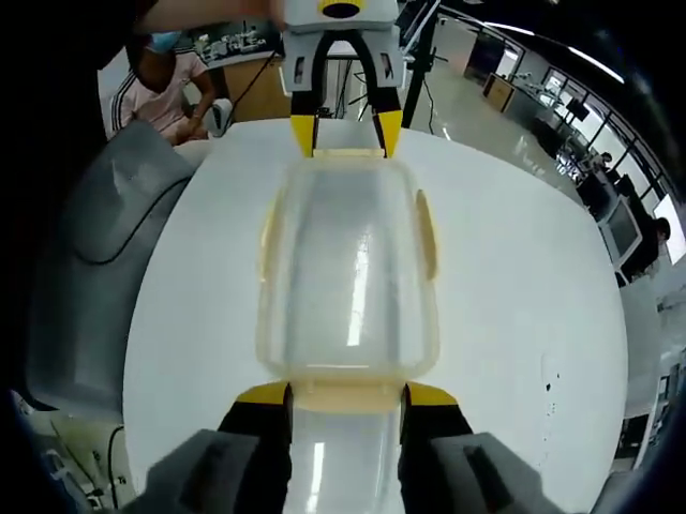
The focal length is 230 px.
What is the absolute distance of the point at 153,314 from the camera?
7.98 inches

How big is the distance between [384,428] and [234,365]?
0.527ft

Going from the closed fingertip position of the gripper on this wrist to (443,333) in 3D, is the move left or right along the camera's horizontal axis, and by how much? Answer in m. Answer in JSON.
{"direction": "right", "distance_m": 0.096}

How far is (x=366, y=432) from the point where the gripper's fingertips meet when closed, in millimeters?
108

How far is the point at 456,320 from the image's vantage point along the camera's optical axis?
0.756 ft

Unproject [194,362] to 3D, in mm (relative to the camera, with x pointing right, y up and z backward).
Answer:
(-160, -94, -189)

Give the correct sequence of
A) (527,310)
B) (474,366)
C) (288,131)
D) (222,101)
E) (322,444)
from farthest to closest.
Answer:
(222,101) > (288,131) > (527,310) > (474,366) > (322,444)

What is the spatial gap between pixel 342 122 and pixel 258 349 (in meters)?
0.43

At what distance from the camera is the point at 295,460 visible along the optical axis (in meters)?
0.16

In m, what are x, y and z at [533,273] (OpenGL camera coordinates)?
(0.303, 0.002, -0.270)

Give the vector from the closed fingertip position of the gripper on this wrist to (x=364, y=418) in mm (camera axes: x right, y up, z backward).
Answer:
(8, -81, -56)

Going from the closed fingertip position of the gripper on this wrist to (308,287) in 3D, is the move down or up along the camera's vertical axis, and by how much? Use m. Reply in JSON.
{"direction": "up", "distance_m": 0.043}

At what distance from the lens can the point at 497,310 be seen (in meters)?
0.24

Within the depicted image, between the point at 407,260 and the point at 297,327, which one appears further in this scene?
the point at 407,260

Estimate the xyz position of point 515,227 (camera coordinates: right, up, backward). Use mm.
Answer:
(297, 83, -306)

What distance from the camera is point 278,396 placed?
0.291ft

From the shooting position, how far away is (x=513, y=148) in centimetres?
208.9

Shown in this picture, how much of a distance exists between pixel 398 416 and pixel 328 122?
49.5cm

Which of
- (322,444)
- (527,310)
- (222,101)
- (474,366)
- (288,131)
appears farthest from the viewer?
(222,101)

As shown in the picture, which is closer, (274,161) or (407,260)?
(407,260)

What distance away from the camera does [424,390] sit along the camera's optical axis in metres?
0.09

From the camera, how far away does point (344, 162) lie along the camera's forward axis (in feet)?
0.57

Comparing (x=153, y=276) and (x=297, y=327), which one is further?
(x=153, y=276)

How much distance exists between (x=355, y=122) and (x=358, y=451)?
1.741ft

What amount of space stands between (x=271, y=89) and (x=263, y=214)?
63.18 inches

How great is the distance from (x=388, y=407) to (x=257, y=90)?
6.198 ft

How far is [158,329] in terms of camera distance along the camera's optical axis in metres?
0.20
